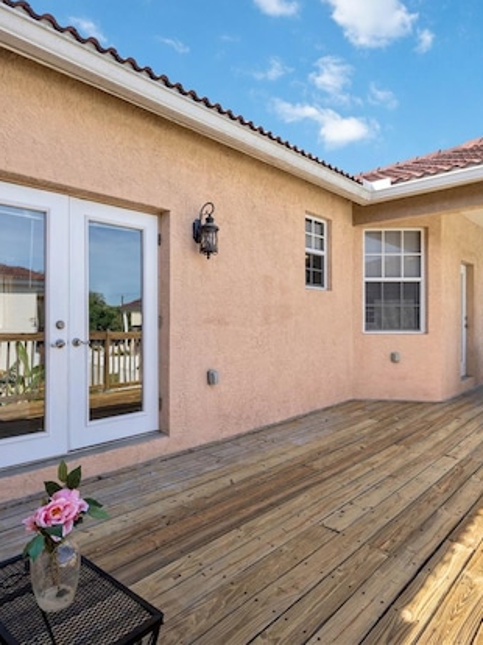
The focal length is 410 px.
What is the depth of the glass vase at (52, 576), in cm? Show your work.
Edge pixels: (60, 542), (60, 611)
Real span ≈ 22.5 cm
Span in the image = 611 − 542 = 69 px
Depth = focal length × real span ÷ span in the image = 410 × 22.5 ÷ 69 = 133.7 cm
